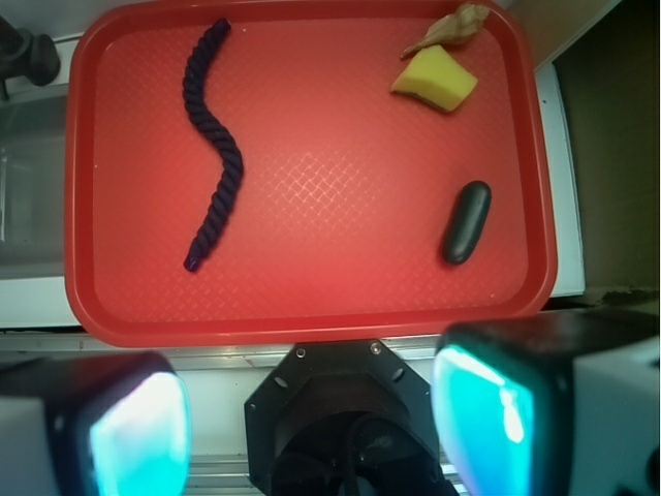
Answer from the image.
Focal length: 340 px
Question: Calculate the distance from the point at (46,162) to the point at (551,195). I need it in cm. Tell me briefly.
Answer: Estimated: 45.7 cm.

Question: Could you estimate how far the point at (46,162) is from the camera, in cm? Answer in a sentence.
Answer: The depth is 30.1 cm.

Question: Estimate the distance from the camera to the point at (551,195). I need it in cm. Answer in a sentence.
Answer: I'd say 28.3 cm.

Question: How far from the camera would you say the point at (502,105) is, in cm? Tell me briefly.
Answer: Roughly 30.5 cm.

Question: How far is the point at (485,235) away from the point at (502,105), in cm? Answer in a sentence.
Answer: I get 12.3 cm.

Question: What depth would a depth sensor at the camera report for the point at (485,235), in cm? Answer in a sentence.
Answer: The point at (485,235) sits about 29.7 cm away.

